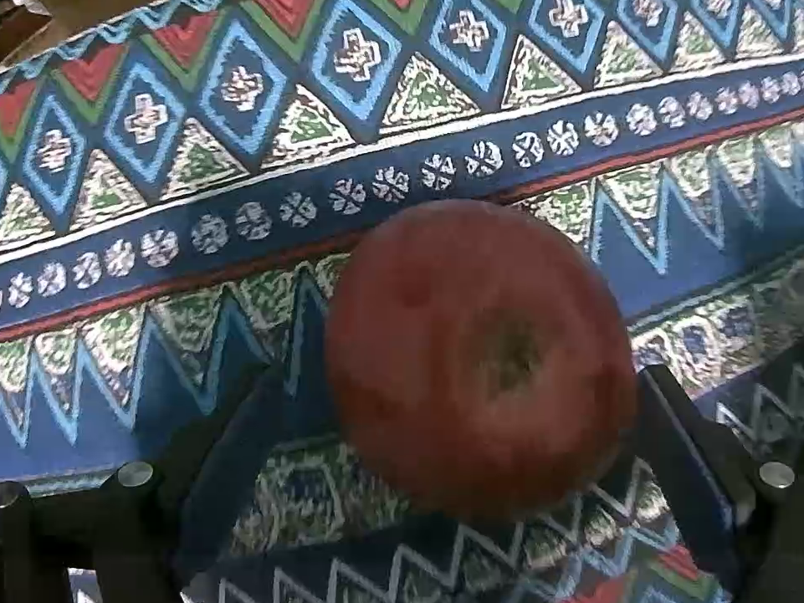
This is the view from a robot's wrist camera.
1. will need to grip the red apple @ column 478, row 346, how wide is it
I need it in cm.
5.8 cm
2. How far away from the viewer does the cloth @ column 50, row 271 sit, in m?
0.125 m
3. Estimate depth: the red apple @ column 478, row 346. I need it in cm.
8.7 cm
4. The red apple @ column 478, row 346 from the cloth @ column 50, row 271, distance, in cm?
13.8 cm
